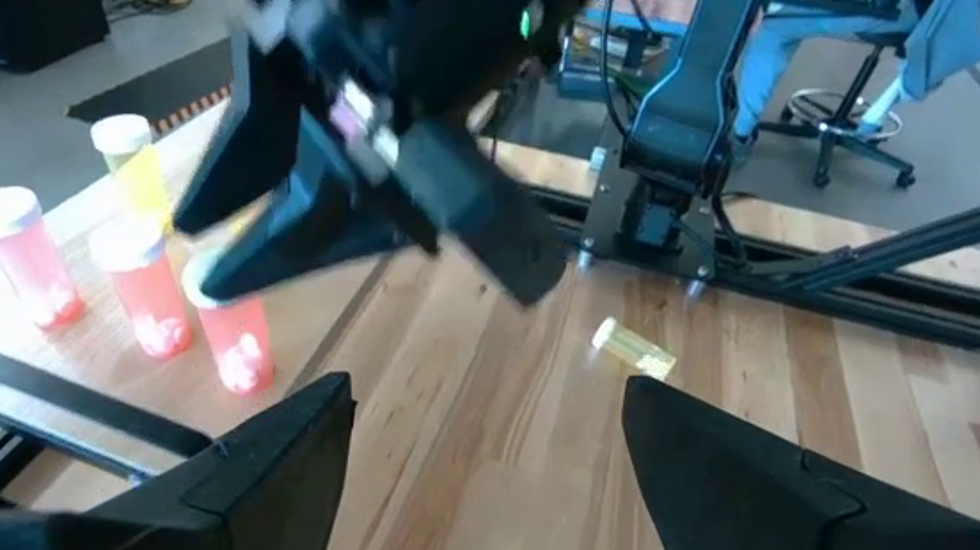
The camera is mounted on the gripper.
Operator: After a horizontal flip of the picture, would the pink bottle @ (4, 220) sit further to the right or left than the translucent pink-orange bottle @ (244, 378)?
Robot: right
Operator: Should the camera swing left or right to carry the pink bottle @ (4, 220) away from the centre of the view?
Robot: right
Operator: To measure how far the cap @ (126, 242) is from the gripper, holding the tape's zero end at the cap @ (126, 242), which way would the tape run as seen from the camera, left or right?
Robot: right
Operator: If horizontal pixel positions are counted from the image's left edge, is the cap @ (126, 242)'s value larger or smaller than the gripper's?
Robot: smaller
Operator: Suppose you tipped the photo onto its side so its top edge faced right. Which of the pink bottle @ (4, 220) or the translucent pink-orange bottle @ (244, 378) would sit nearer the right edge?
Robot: the pink bottle
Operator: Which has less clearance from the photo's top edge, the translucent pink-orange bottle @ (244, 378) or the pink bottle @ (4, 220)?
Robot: the pink bottle
